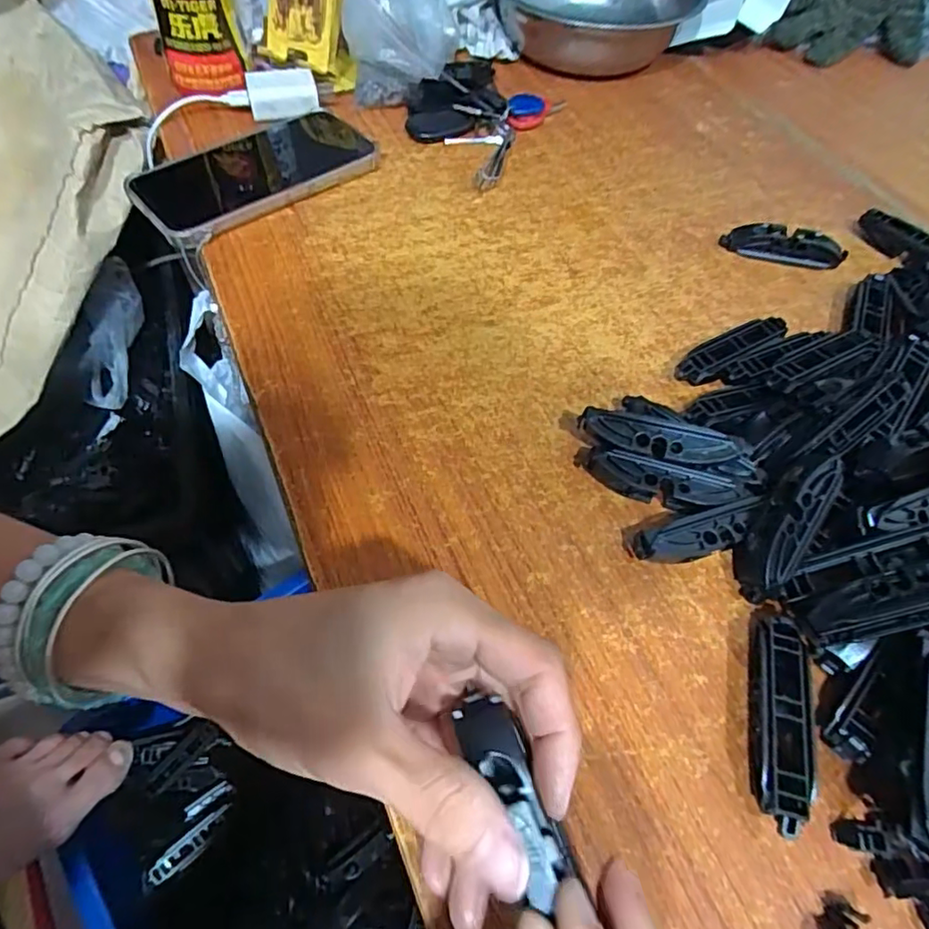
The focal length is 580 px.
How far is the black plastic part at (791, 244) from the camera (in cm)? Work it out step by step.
Edge pixels: (723, 234), (847, 256)
Physical span ≈ 8.7 cm
Apparent span = √((847 − 723)² + (256 − 234)²) = 126 px
Depth = focal length × physical span / apparent span = 580 × 8.7 / 126 = 40.0 cm
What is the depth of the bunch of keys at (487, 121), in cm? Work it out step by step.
Edge pixels: (408, 99), (503, 171)
Physical span ≈ 9.7 cm
Apparent span = √((503 − 408)² + (171 − 99)²) = 119 px
Depth = focal length × physical span / apparent span = 580 × 9.7 / 119 = 47.3 cm
